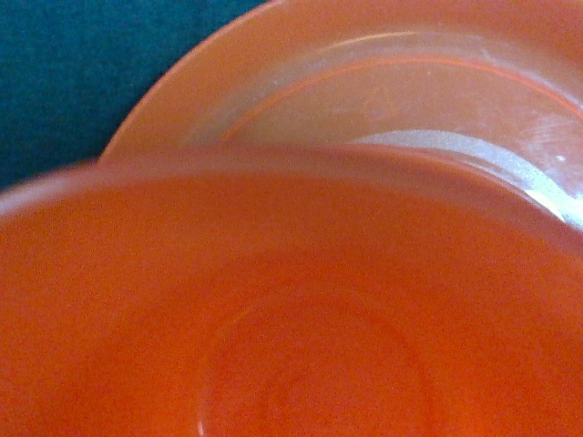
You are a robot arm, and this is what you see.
In this image, the depth of pixel <184, 113> is roughly 14 centimeters.
In this image, the depth of pixel <301, 140> is roughly 15 centimeters.
Pixel <372, 108> has a depth from the camera of 15 centimeters.
A straight line from pixel <225, 56> to pixel <301, 140> would be 3 centimeters long.
The distance from the camera to pixel <97, 55> is 16 centimeters.
